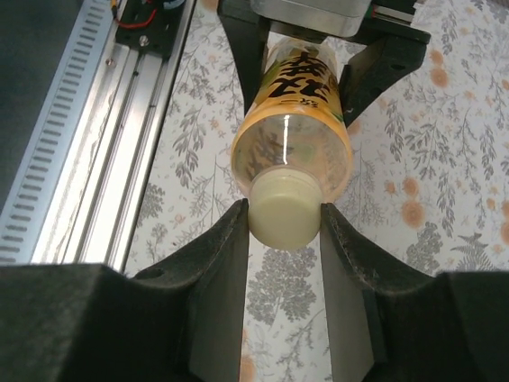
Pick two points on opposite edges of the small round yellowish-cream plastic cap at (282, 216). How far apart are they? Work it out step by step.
Actual size ≈ 3.4 cm
Endpoints: (279, 249), (289, 167)
Apparent size = √((289 − 279)² + (249 − 167)²) = 83 px
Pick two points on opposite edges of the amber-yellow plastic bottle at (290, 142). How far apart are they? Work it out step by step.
Actual size ≈ 5.6 cm
Endpoints: (243, 123), (351, 168)
Apparent size = √((351 − 243)² + (168 − 123)²) = 117 px
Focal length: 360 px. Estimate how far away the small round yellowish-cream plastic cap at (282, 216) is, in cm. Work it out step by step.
Depth = focal length × actual size ÷ apparent size = 360 × 3.4 ÷ 83 = 14.7 cm
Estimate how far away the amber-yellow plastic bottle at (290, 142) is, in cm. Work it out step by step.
Depth = focal length × actual size ÷ apparent size = 360 × 5.6 ÷ 117 = 17.2 cm
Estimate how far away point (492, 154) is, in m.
0.626
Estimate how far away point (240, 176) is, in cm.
17.1
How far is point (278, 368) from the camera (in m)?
0.420
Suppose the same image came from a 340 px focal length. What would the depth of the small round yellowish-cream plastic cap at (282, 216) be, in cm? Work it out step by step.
Depth = focal length × actual size ÷ apparent size = 340 × 3.4 ÷ 83 = 13.9 cm
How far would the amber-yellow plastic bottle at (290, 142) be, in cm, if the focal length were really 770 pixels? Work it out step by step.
Depth = focal length × actual size ÷ apparent size = 770 × 5.6 ÷ 117 = 36.9 cm
